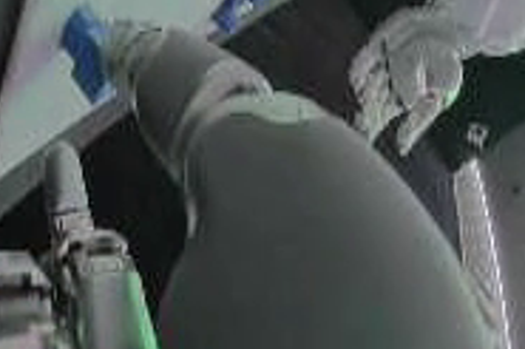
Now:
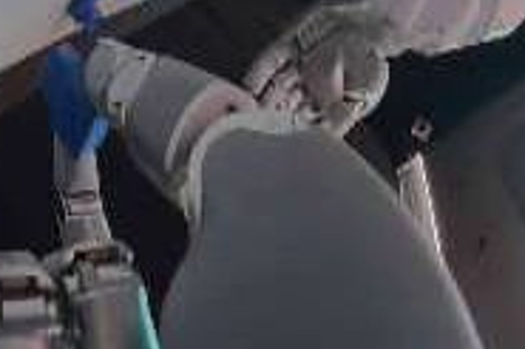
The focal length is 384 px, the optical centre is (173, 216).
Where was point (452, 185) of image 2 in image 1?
[509, 187]
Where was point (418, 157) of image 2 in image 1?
[473, 161]
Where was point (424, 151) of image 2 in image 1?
[479, 155]
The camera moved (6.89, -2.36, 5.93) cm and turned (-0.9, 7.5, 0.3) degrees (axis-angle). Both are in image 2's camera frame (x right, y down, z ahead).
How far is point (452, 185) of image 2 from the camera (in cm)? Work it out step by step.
In image 1: (509, 187)
Lens distortion: too large to triangulate
Depth by eye ≈ 210.0 cm
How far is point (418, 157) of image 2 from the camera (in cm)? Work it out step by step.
In image 1: (473, 161)
Lens distortion: too large to triangulate
Depth by eye ≈ 250.3 cm
